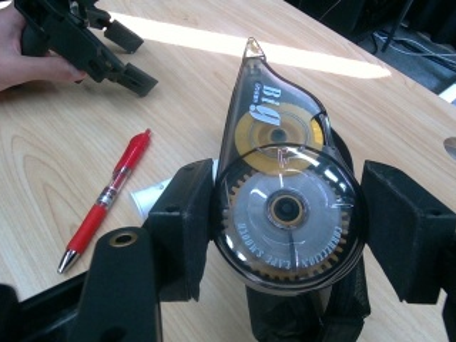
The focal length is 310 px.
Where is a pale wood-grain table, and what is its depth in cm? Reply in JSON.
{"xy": [19, 164], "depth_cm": 26.7}
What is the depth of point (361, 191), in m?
0.09
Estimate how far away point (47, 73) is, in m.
0.29
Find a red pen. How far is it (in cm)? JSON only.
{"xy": [106, 197], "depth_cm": 25.0}
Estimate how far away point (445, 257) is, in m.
0.07
